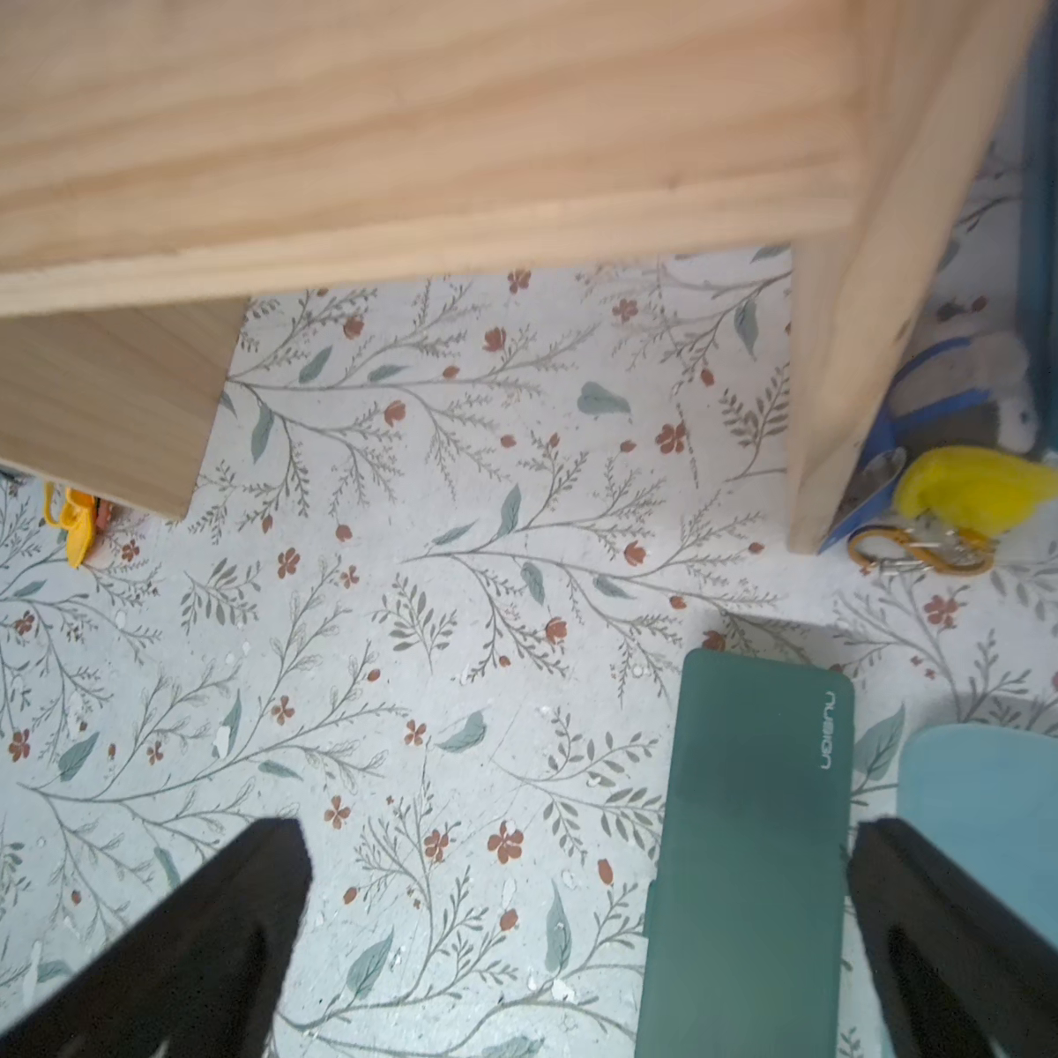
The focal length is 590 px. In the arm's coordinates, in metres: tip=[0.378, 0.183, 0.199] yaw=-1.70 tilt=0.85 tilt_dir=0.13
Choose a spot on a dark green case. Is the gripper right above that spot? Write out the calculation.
Dark green case: pixel (748, 842)
Spot straight below the gripper: (685, 794)
Gap right in the picture: about 0.022 m
Gap up in the picture: about -0.015 m
Picture right, in the arm's axes = (cos(yaw), sin(yaw)) = (cos(-1.70), sin(-1.70)) = (-0.129, -0.992)
Picture up, in the arm's axes = (-sin(yaw), cos(yaw)) = (0.992, -0.129)
Move = gap right * picture right + gap up * picture up = 0.022 * (-0.129, -0.992) + (-0.015) * (0.992, -0.129) = (-0.018, -0.020) m
Target = tip + move = (0.378, 0.183) + (-0.018, -0.020) = (0.360, 0.163) m
Distance to move = sqrt((-0.018)^2 + (-0.020)^2) = 0.027 m
Lined up (within 0.02 m)? 0.027 >= 0.02, so no
